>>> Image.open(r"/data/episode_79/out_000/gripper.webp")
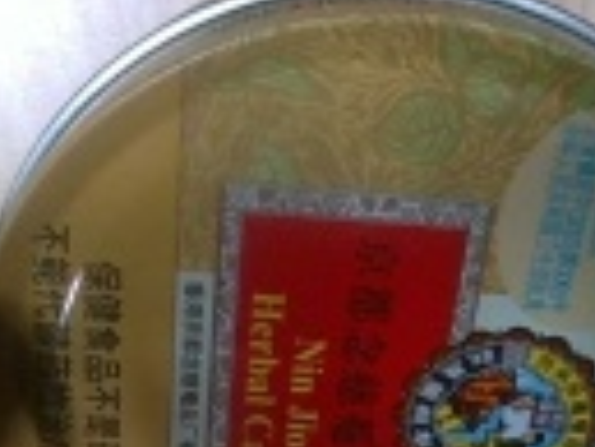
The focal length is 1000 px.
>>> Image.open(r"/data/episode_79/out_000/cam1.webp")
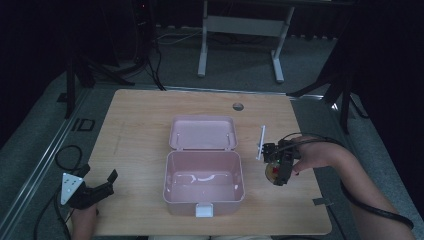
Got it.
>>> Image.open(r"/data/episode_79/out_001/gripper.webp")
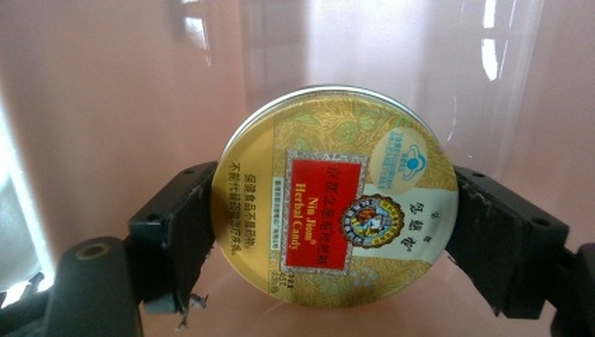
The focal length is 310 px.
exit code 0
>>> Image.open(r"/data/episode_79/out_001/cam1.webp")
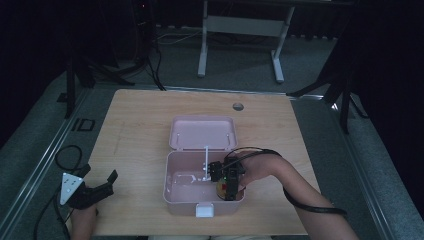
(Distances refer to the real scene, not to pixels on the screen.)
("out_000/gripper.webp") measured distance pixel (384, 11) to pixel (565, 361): 3.2 centimetres
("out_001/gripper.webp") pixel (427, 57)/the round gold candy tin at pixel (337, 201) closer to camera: the round gold candy tin at pixel (337, 201)
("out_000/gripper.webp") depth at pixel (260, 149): 7.6 centimetres
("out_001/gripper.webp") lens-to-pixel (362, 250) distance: 8.8 centimetres
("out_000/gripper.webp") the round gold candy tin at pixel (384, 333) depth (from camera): 8.1 centimetres
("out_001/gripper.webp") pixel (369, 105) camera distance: 7.3 centimetres
